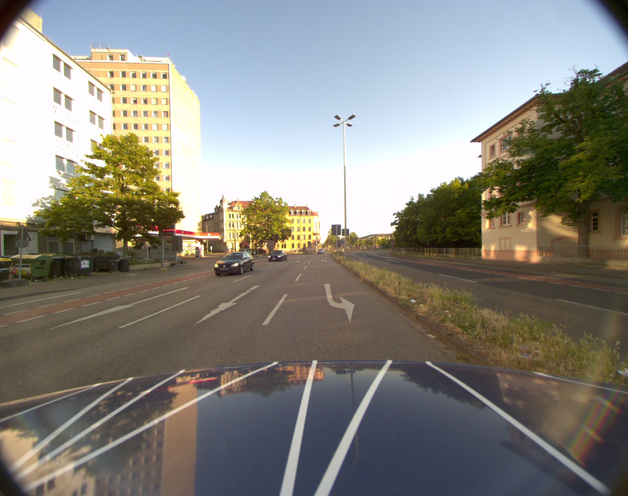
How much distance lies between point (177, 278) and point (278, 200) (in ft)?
148

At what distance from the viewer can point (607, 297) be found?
7008mm

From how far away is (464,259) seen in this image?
25.3 meters

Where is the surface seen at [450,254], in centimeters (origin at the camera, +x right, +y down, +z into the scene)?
(1843, 52, 3012)

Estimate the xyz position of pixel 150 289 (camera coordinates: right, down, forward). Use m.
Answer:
(-7.57, 1.80, 10.13)

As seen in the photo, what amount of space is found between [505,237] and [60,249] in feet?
127

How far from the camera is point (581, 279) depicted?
36.1 ft

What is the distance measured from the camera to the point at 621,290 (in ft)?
27.3

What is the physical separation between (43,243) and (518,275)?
108 feet

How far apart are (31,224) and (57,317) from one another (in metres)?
17.8

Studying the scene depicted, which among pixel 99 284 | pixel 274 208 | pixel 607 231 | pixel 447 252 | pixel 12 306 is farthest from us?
pixel 274 208

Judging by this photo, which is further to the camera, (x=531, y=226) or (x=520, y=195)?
(x=531, y=226)

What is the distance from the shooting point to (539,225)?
1731 centimetres

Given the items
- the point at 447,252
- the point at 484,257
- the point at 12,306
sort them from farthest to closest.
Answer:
1. the point at 447,252
2. the point at 484,257
3. the point at 12,306

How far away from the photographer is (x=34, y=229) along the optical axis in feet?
52.3

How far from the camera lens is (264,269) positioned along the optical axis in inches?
711

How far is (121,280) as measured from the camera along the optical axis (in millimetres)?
13947

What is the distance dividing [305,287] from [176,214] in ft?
52.4

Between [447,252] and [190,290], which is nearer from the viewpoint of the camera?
[190,290]

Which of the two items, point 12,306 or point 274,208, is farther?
point 274,208

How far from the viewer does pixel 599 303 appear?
6176 millimetres

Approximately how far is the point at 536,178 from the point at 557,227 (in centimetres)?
533

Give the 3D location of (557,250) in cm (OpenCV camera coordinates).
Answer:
(1902, 1, 1733)
